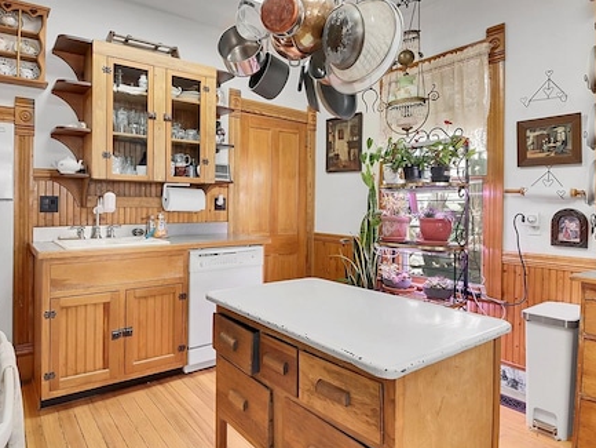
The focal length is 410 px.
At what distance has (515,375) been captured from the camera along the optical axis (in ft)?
9.63

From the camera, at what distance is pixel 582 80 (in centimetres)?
263

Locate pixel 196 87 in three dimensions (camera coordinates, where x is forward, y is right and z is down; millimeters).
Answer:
(3120, -809, -1073)

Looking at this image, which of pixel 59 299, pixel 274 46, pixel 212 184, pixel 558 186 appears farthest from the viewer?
pixel 212 184

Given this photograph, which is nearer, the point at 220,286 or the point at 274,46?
the point at 274,46

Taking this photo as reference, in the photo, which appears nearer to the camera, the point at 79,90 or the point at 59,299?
the point at 59,299

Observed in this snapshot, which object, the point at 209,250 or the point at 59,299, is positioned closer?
the point at 59,299

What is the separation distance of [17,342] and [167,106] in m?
1.95

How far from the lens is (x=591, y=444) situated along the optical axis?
83.3 inches

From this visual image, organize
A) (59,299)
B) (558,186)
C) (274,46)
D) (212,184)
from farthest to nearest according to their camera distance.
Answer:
(212,184), (558,186), (59,299), (274,46)

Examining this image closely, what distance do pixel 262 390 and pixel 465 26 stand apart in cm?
294

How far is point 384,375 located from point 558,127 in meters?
2.40

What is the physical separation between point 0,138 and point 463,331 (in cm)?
280

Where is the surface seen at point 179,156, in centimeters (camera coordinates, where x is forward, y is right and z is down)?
(316, -95, -54)

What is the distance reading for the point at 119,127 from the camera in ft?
9.26

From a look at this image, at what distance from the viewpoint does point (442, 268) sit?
10.6ft

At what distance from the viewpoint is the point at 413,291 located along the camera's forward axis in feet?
10.2

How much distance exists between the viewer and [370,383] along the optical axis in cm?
118

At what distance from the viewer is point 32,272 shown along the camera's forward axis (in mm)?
2606

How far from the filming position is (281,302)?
1653mm

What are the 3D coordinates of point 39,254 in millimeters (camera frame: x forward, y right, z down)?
(2261, -1512, 177)

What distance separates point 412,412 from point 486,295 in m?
2.13

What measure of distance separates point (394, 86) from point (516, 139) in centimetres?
98
